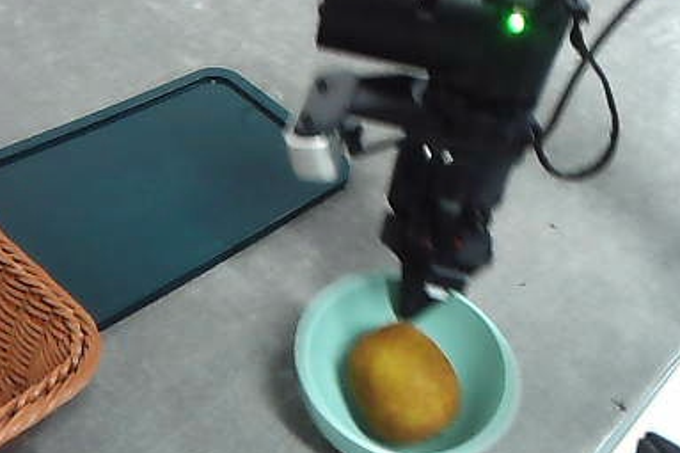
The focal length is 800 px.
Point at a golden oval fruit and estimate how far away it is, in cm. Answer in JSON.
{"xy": [400, 379], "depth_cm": 44.0}
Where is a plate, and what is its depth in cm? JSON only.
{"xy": [141, 185], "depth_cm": 56.0}
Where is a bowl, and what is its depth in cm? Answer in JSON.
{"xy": [487, 405], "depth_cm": 44.4}
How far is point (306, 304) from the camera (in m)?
0.523
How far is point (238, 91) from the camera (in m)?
0.651
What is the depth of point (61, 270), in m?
0.498
